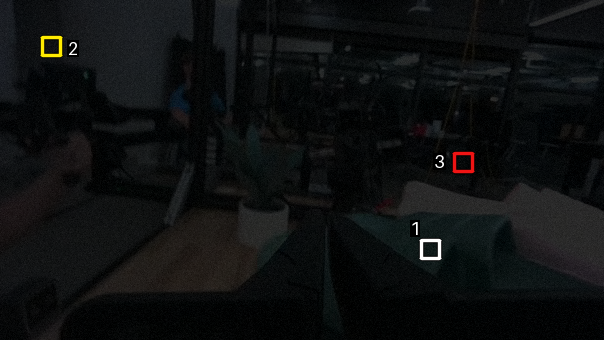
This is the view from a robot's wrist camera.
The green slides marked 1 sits 0.174 m from the camera.
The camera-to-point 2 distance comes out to 3.142 m.
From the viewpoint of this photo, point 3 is 4.662 m away.
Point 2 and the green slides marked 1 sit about 4.136 m from each other.
